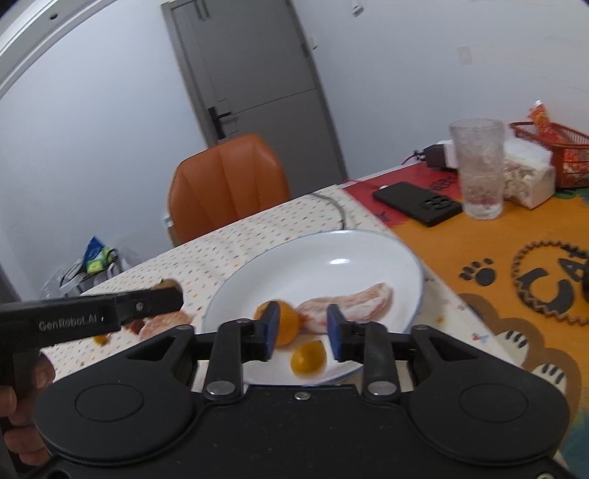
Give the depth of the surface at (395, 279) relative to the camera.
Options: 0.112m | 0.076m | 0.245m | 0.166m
0.245m
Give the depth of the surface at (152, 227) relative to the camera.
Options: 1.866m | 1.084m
1.866m
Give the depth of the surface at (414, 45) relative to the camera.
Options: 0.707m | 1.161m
0.707m
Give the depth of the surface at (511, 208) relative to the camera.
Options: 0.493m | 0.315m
0.315m
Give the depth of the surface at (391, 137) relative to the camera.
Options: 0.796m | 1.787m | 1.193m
1.193m
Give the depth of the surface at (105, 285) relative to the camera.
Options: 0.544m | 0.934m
0.544m
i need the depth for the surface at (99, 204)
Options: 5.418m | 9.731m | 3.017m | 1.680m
1.680m
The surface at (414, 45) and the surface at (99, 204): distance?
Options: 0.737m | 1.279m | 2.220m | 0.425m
2.220m
